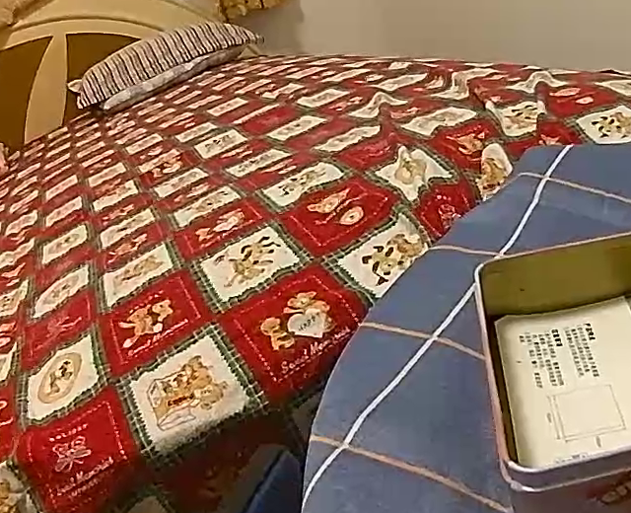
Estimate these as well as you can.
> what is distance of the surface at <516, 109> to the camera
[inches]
Approximately 25 inches.
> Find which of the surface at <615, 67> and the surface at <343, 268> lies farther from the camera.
The surface at <615, 67>.
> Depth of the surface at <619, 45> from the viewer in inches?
Approximately 60 inches.
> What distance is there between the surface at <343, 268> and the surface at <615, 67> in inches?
Approximately 59 inches.
